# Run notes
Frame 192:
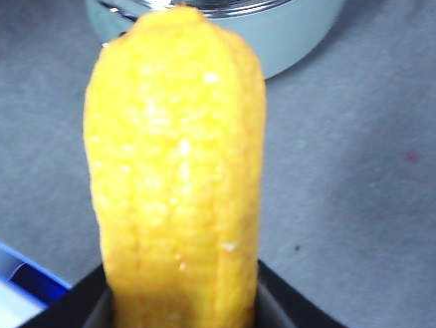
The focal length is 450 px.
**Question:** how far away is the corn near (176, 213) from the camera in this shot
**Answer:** Around 0.093 metres

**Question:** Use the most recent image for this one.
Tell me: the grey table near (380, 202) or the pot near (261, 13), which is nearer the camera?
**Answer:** The pot

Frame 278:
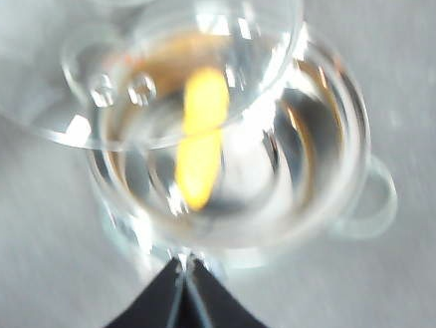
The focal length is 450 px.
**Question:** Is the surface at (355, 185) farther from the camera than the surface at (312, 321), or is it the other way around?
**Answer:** The surface at (312, 321)

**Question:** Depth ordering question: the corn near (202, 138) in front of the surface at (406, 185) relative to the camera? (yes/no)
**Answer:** Yes

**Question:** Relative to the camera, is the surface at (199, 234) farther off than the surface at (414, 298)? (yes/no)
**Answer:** No

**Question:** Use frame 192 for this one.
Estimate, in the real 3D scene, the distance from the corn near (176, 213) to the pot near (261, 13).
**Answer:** Around 0.252 metres

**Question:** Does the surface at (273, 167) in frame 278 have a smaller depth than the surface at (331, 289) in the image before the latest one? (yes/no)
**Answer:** No

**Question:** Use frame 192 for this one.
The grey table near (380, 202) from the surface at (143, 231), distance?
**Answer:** Around 0.356 metres

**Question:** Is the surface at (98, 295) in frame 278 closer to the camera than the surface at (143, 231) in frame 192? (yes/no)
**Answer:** No

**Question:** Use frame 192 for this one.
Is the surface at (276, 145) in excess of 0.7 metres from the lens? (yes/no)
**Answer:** No

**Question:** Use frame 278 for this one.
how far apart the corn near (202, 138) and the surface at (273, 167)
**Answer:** Around 0.095 metres

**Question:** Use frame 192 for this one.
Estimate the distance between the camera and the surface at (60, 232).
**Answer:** Around 0.406 metres

